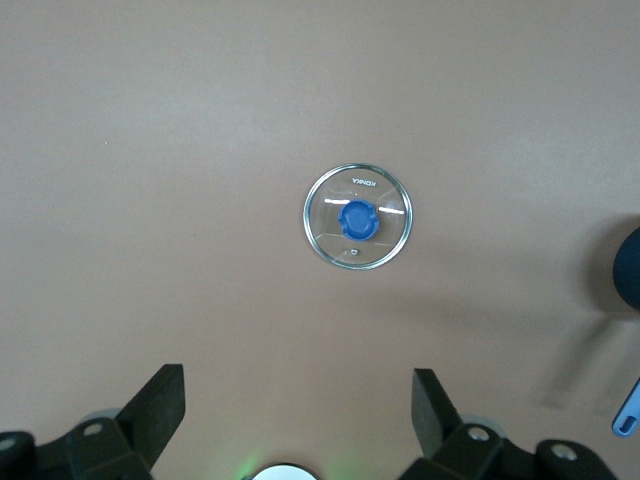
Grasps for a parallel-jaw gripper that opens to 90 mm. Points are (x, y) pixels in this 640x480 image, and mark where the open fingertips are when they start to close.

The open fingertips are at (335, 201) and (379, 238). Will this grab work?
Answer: Yes

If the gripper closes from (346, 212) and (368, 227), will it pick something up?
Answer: No

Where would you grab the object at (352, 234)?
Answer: [[335, 227], [380, 209]]

